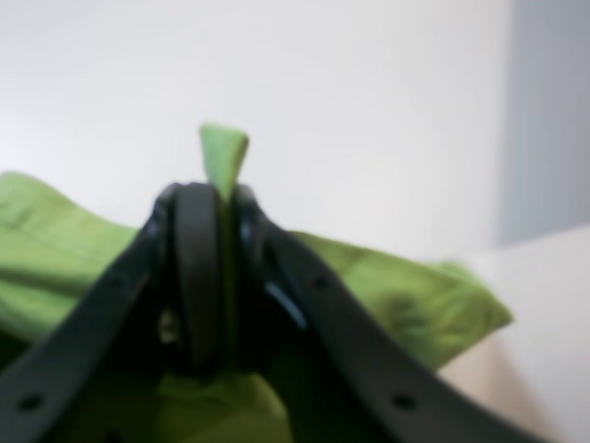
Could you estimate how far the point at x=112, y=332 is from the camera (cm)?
6.7 cm
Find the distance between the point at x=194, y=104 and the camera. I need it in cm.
22.7 cm
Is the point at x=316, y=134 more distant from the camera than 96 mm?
Yes
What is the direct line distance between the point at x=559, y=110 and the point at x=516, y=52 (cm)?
4.2 cm
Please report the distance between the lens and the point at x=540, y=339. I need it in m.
0.217 m
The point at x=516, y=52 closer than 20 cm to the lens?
No
